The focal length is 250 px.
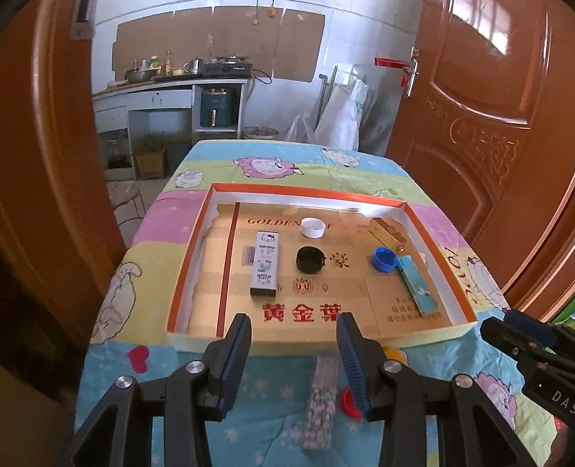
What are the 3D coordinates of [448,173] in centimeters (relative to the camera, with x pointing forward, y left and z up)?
(68.8, -53.9, 21.5)

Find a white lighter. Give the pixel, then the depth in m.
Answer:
[264,262], 0.246 m

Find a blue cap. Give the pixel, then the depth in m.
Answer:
(385, 258), 0.282 m

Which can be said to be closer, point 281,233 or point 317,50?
point 281,233

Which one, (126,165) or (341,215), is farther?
(126,165)

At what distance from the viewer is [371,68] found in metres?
1.694

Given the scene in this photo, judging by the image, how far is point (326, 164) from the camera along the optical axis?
515mm

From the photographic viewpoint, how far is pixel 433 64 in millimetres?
666

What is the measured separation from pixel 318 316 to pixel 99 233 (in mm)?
236

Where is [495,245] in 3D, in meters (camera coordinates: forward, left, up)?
(0.500, -0.570, -0.017)

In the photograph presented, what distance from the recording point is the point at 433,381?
0.065 m

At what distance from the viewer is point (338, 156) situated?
58.0 cm

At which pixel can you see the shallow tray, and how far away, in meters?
[185, 272], 0.214 meters

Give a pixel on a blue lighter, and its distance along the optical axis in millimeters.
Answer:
[417, 284], 250 millimeters

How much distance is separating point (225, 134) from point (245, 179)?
1399 millimetres

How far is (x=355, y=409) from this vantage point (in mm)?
147

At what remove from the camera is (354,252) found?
0.291 meters

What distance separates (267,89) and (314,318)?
199.2 centimetres

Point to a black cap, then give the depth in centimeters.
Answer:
(309, 259), 25.8 centimeters

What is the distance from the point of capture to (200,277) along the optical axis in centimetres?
23.8

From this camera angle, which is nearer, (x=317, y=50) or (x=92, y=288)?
(x=92, y=288)

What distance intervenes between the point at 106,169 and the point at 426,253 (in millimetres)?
2197

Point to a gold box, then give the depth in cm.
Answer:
(389,232), 30.6 cm
